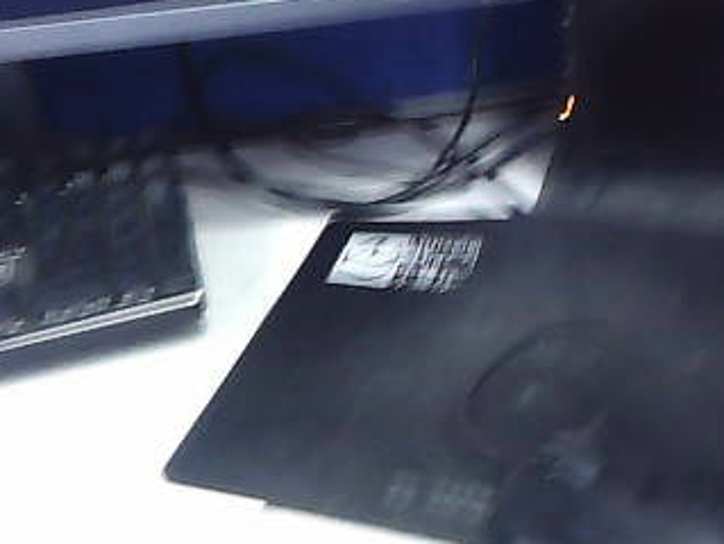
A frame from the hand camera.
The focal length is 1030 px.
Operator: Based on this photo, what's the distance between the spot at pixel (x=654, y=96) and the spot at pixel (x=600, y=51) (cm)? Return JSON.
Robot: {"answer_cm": 4.0}
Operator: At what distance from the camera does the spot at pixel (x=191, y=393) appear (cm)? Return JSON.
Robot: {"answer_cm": 47.1}
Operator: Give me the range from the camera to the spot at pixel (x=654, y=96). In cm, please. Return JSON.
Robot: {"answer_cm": 52.2}
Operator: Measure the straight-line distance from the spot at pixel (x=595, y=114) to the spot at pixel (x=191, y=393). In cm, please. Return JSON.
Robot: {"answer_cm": 24.5}
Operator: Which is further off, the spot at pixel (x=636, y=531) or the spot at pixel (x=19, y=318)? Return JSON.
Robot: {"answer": "spot at pixel (x=19, y=318)"}
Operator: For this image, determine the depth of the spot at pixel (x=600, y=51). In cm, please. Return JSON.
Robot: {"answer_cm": 50.5}
